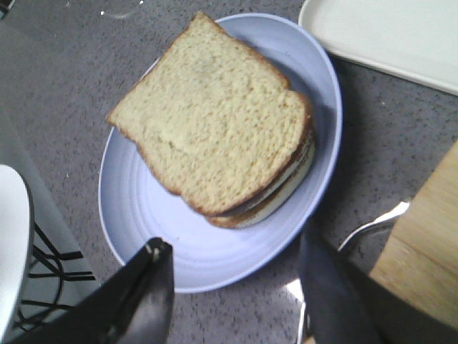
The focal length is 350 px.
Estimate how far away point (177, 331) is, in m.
0.260
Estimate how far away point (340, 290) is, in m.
0.079
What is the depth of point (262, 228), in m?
0.241
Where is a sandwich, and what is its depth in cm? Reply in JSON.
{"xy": [215, 118], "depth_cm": 22.9}
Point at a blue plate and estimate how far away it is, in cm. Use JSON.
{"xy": [192, 247], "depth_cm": 27.1}
